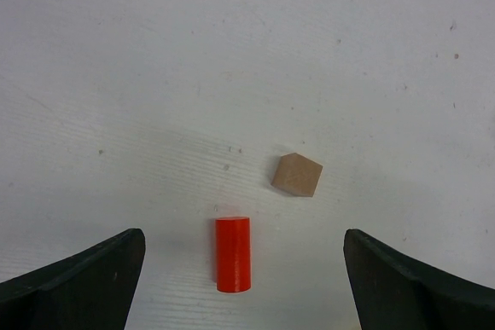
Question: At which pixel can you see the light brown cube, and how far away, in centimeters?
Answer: <296, 175>, 23.6 centimetres

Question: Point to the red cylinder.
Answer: <234, 254>

